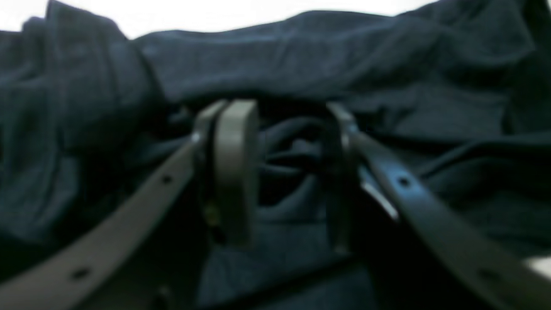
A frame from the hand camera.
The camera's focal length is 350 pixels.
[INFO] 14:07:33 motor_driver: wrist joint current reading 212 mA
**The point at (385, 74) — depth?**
around 8.4 inches

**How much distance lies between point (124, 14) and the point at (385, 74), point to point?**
around 7.3 inches

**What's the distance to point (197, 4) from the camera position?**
around 10.0 inches

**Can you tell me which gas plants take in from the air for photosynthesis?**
Plants take in carbon dioxide for photosynthesis.

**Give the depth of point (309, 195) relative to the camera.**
around 7.6 inches

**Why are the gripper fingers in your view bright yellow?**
They aren't bright yellow; they look dark grey or black.

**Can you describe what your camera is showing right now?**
I see two blurry gripper fingers in front of a crumpled piece of dark navy or black fabric, with a bright white area behind it.

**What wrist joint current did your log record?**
The log recorded a wrist joint current of 212 mA.

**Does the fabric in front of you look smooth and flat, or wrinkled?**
It looks wrinkled, with many folds and creases.

